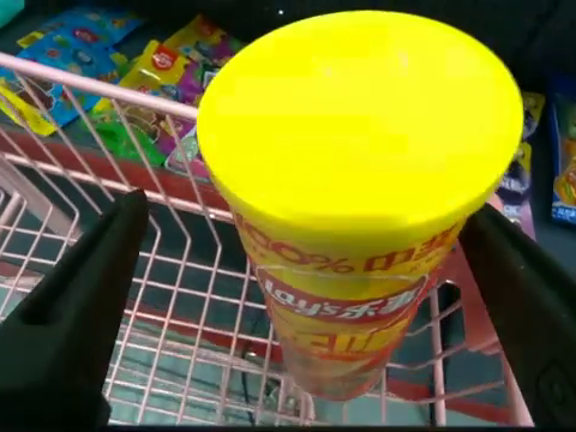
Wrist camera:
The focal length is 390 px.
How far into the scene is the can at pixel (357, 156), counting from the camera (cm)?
8.2
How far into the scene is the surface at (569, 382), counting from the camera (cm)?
7.7
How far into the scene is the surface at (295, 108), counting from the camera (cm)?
9.0
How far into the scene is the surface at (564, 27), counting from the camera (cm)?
49.2
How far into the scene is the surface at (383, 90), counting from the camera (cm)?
9.0
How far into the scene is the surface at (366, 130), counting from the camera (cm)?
8.5
